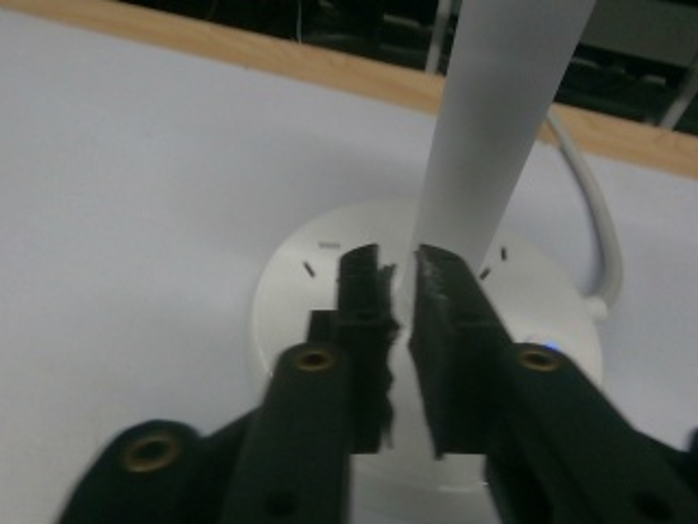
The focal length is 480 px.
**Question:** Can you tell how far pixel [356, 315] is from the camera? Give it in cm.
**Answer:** Approx. 8 cm.

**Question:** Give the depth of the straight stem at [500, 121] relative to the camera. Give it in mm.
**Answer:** Approx. 97 mm.

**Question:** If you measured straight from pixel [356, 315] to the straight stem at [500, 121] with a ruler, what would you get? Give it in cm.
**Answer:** Approx. 5 cm.

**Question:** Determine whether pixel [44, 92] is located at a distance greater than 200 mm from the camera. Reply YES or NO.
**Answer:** YES.

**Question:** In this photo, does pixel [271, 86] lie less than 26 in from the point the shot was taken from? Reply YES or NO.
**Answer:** YES.

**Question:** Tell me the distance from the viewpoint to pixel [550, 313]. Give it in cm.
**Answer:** Approx. 16 cm.

